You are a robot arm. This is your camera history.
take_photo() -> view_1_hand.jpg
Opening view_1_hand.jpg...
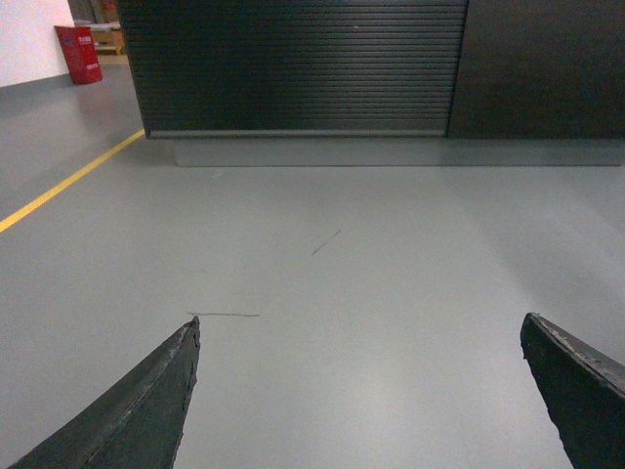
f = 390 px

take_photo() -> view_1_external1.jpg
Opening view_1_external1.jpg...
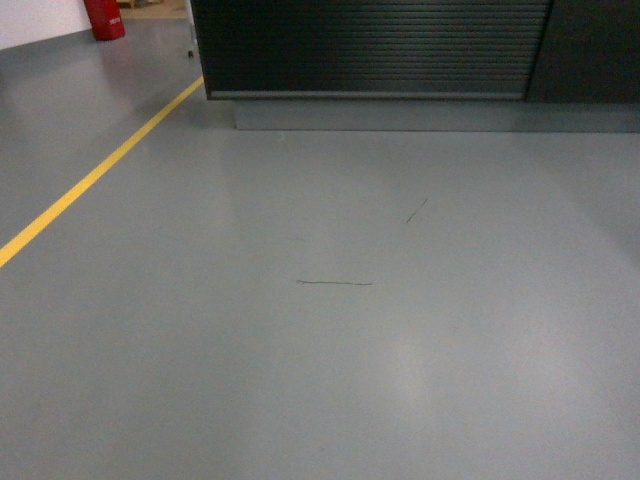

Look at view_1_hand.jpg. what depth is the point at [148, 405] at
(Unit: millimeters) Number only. 75
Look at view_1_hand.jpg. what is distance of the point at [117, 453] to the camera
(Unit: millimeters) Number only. 66
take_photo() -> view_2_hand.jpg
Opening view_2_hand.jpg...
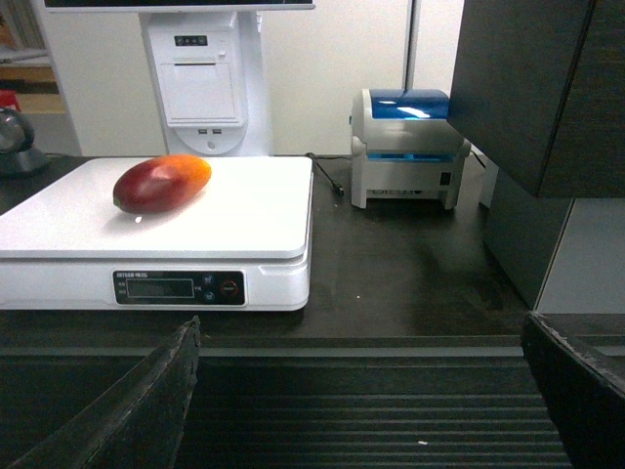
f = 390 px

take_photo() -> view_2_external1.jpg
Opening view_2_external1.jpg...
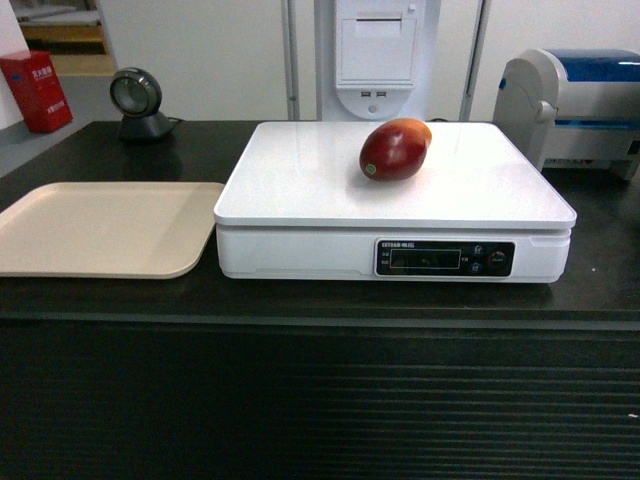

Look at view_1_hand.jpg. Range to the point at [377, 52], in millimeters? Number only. 1538
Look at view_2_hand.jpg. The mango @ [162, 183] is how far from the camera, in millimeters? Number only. 420
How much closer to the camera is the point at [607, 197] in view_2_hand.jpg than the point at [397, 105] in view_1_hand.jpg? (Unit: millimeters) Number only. 1324
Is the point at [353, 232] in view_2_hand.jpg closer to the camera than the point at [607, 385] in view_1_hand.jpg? no
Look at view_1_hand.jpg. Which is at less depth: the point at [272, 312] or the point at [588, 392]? point at [588, 392]
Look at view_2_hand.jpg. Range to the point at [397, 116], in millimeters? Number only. 598
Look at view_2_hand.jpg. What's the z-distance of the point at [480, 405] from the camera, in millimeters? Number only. 442
